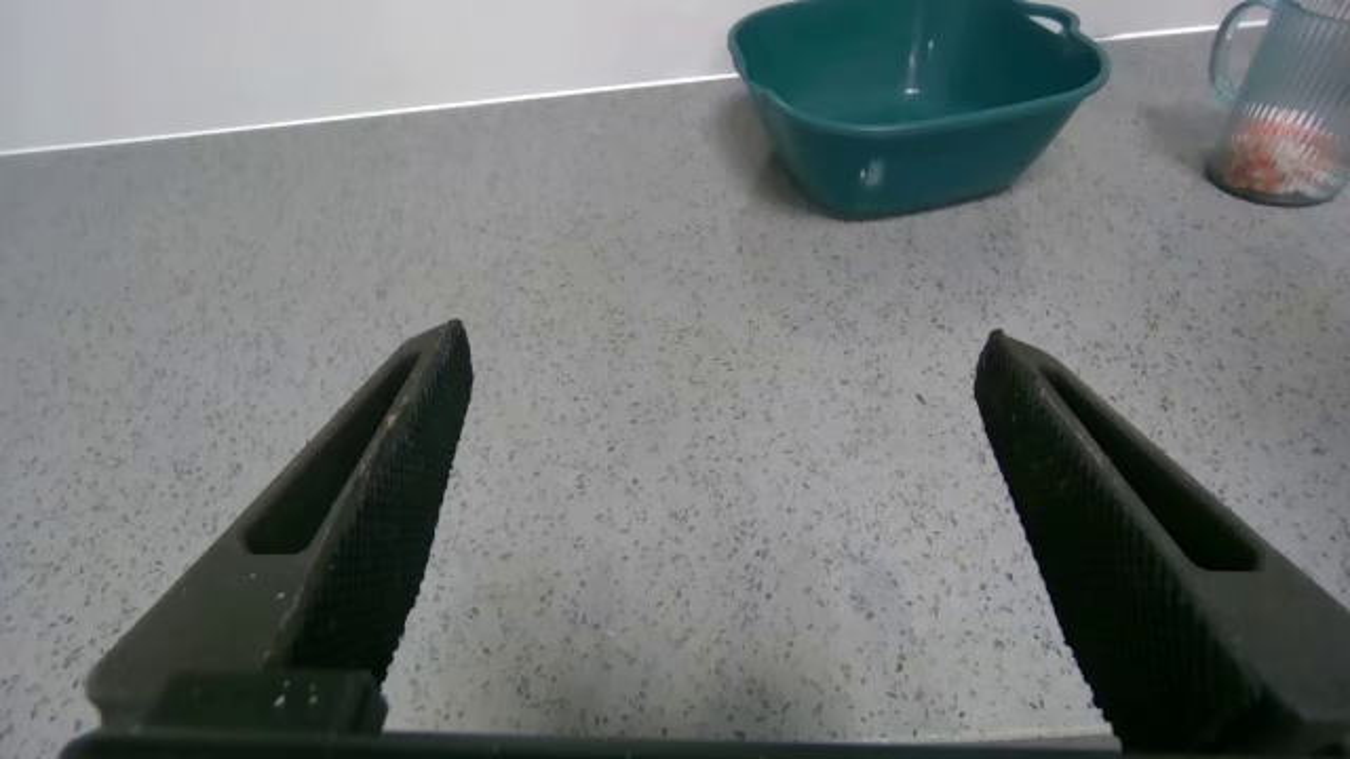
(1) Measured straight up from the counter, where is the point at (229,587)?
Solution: about 198 mm
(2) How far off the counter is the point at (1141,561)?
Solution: about 185 mm
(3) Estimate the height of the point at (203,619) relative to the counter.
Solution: about 199 mm
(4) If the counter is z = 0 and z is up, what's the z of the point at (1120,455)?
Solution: about 182 mm
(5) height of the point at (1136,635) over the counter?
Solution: about 179 mm
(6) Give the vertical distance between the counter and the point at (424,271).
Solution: about 0 mm
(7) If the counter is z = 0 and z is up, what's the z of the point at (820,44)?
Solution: about 56 mm
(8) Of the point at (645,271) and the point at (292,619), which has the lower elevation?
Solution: the point at (645,271)
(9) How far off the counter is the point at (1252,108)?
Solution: about 44 mm
